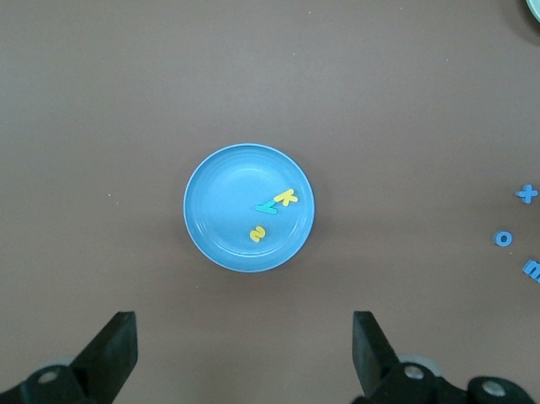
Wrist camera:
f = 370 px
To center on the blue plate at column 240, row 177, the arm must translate left.
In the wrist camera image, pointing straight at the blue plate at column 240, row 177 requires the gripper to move up.
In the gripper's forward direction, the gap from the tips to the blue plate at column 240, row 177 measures 407 mm.
